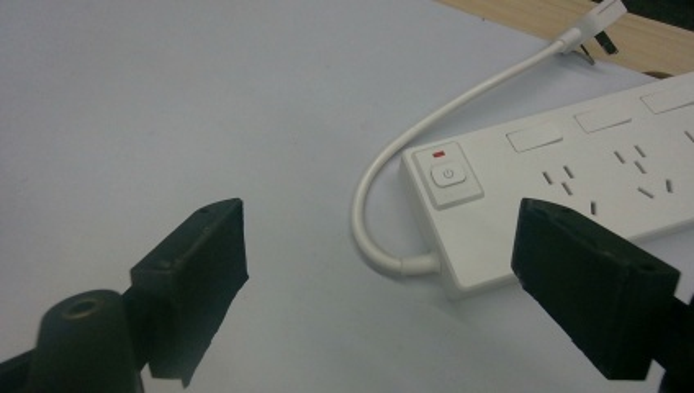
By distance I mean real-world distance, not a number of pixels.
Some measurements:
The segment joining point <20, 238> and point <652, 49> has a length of 18.9 in.
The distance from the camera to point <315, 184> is 9.0 in.
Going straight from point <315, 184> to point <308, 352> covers 3.9 in.
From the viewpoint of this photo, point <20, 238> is 8.7 in away.
